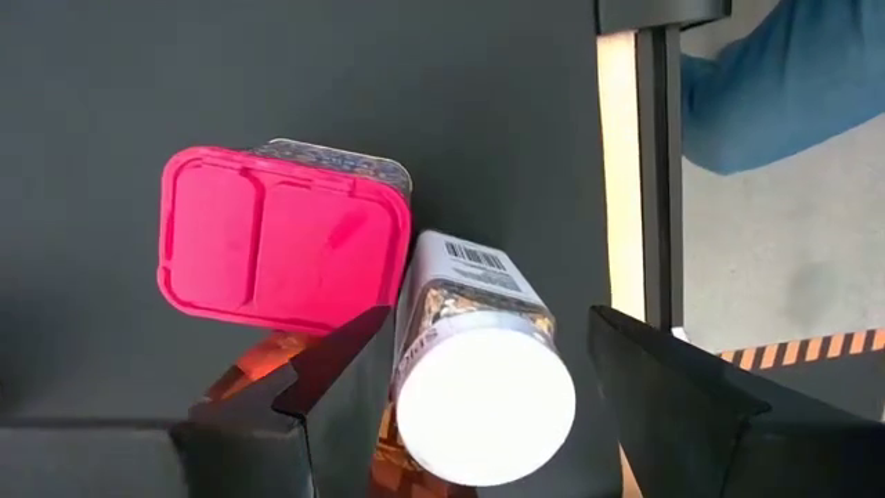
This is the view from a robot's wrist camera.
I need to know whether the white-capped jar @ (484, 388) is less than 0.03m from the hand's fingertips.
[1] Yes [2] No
1
